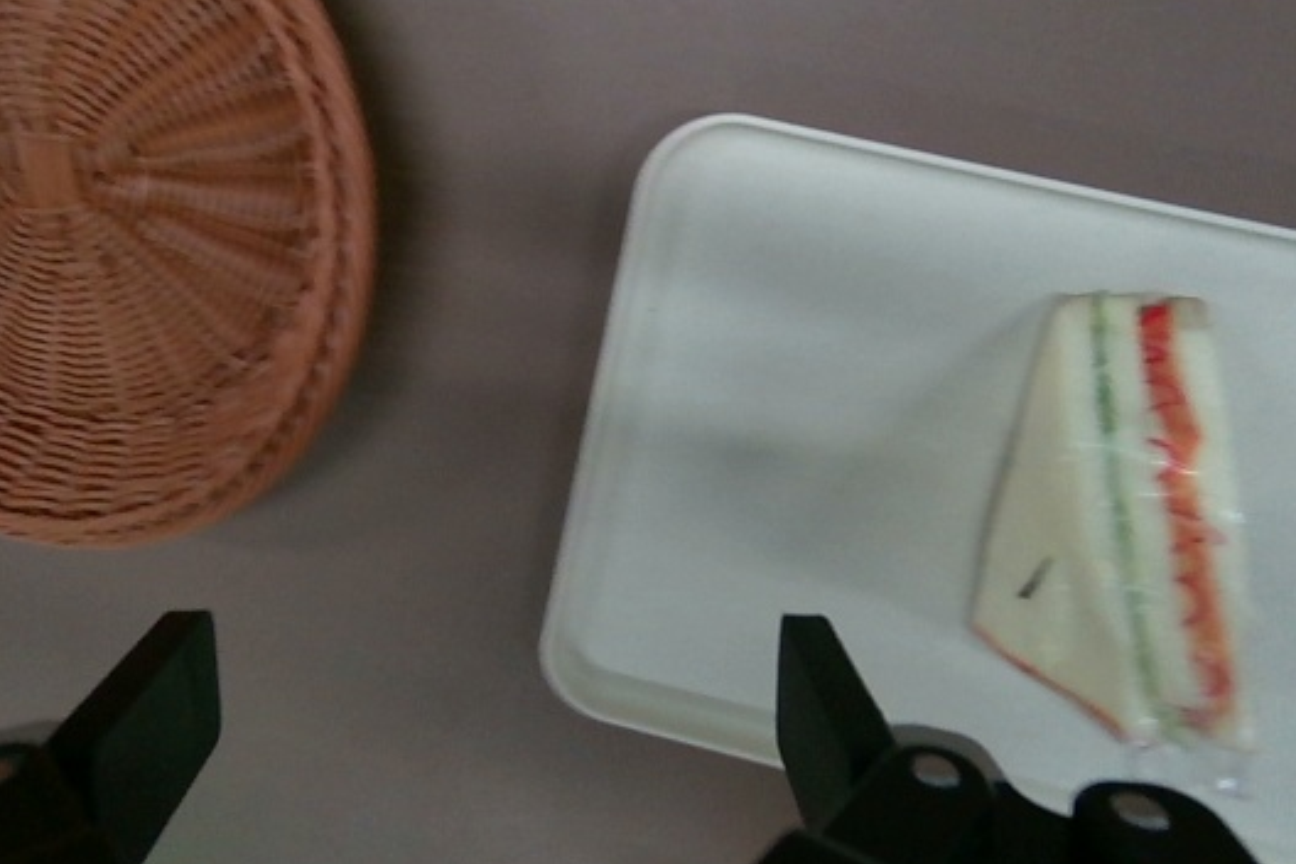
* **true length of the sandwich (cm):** 15
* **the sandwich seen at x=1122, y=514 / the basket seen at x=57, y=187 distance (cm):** 41
